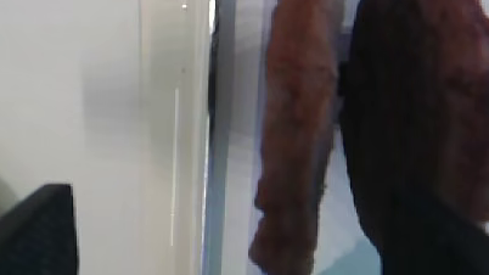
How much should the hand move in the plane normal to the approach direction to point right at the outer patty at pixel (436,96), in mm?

45 millimetres right, 21 millimetres up

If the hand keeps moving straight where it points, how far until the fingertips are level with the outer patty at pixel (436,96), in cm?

1.6 centimetres

